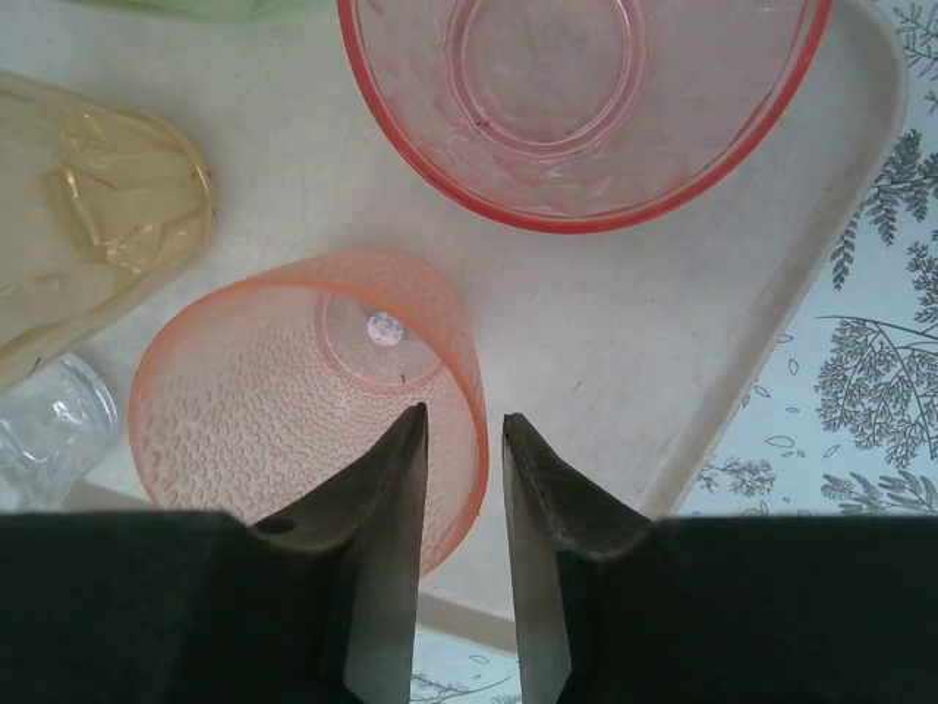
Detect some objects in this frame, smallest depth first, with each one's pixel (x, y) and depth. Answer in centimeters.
- clear glass: [101, 206]; 13.6 cm
- clear glass: [267, 386]; 16.9 cm
- clear glass: [563, 116]; 18.6 cm
- white tray: [632, 352]; 21.3 cm
- clear glass: [57, 424]; 23.4 cm

